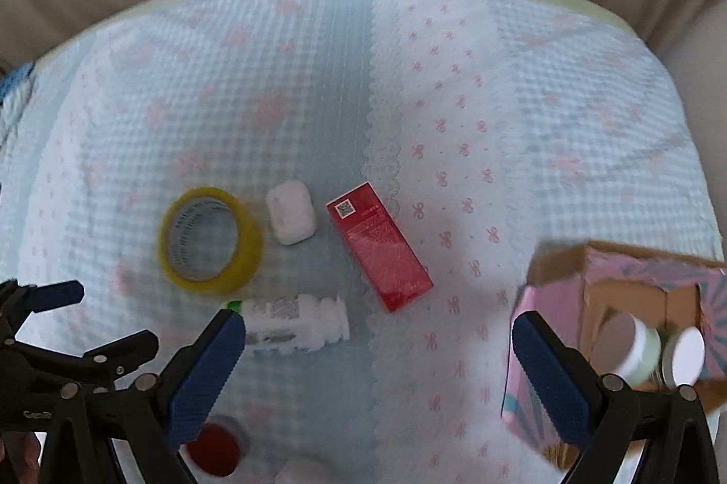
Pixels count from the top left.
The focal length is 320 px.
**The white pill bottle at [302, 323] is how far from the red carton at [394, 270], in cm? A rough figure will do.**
Looks like 8 centimetres.

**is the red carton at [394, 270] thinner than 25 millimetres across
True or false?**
False.

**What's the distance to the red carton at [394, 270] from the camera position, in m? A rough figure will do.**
Looks like 0.23 metres.

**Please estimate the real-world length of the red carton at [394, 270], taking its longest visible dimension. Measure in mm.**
96 millimetres or so.

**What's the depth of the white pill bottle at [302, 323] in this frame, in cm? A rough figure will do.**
It's roughly 22 centimetres from the lens.

